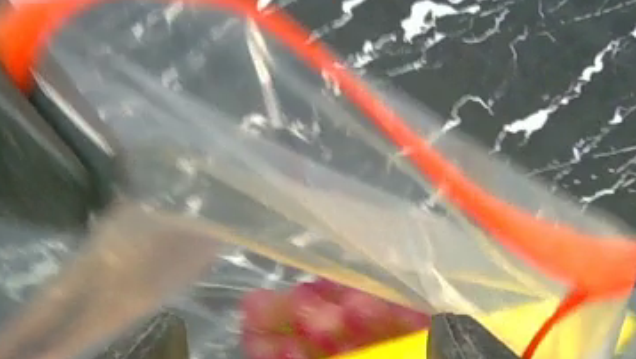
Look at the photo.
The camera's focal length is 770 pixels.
Input: please estimate depth for the surface at 533,134
I need it in m. Roughly is fine.
Output: 0.49 meters.
Input: Could you tell me how far apart the surface at 61,105 and the surface at 501,6 really are in m? Roughly is fine.
Output: 0.46 meters.
Input: I need to know which of the surface at 50,224 and the surface at 548,13 is farther from the camera.
Output: The surface at 548,13.
Input: Quick one: depth of the surface at 501,6 in m? Roughly is fine.
Output: 0.55 meters.
